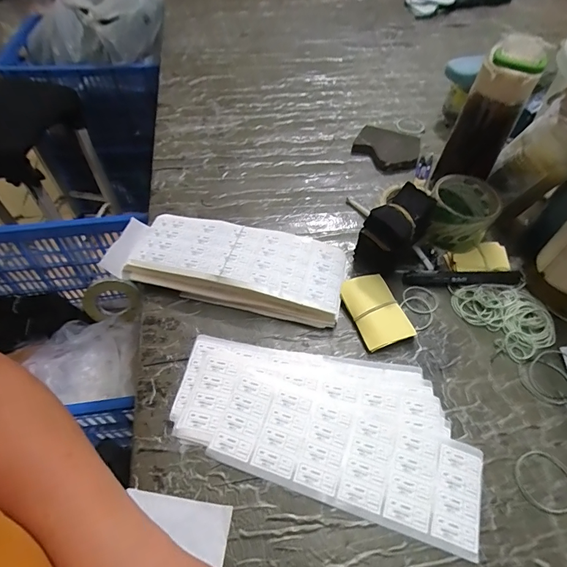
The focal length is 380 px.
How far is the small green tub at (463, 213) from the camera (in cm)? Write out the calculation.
Edges: (460, 174), (460, 253)
Physical span ~ 10.8 cm
Span in the image = 253 - 174 = 79 px
Distance = focal length * physical span / span in the image = 380 * 10.8 / 79 = 51.9 cm
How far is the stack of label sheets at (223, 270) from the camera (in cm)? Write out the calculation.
Edges: (106, 250), (340, 302)
Physical span ~ 30.8 cm
Span in the image = sqrt((340 - 106)**2 + (302 - 250)**2) = 240 px
Distance = focal length * physical span / span in the image = 380 * 30.8 / 240 = 48.8 cm
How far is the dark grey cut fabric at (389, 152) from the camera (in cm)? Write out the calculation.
Edges: (352, 143), (418, 158)
Physical span ~ 11.5 cm
Span in the image = sqrt((418 - 352)**2 + (158 - 143)**2) = 68 px
Distance = focal length * physical span / span in the image = 380 * 11.5 / 68 = 64.3 cm
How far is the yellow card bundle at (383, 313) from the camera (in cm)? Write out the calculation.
Edges: (357, 276), (392, 344)
Physical span ~ 9.3 cm
Span in the image = sqrt((392 - 357)**2 + (344 - 276)**2) = 76 px
Distance = focal length * physical span / span in the image = 380 * 9.3 / 76 = 46.5 cm
